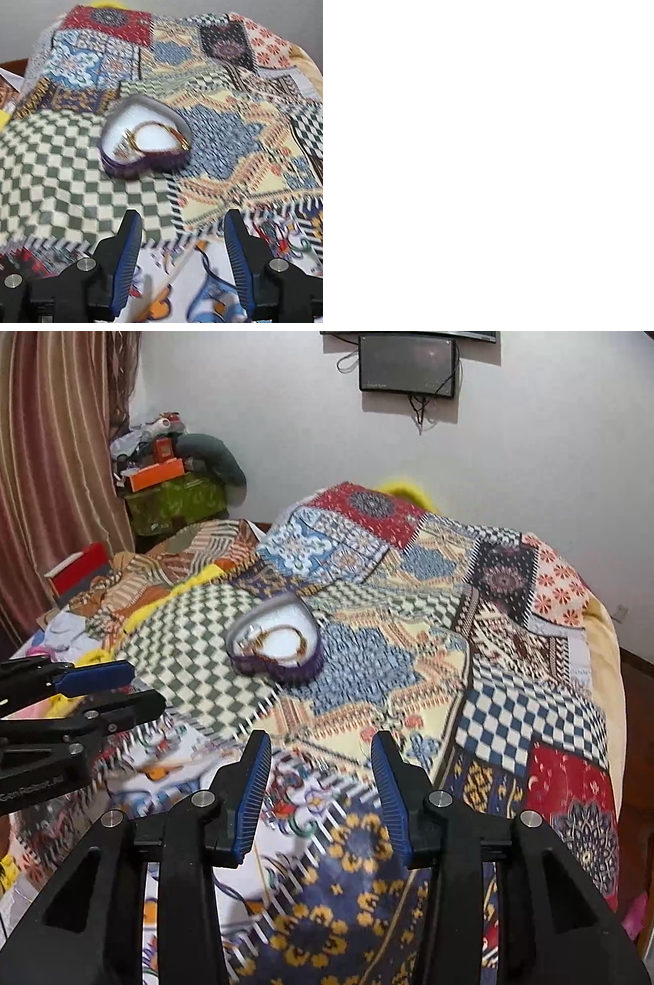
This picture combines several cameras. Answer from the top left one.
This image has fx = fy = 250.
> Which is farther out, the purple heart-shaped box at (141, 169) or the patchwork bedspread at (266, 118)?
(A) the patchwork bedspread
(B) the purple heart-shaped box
A
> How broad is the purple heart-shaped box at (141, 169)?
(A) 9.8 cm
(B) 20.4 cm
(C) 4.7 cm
A
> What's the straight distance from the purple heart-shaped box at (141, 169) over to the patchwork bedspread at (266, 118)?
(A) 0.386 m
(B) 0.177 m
B
